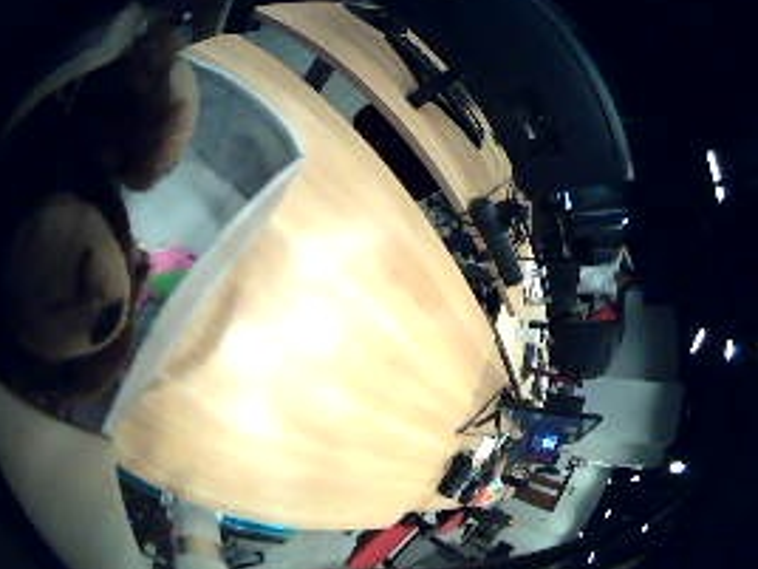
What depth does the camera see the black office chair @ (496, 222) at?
434 mm.
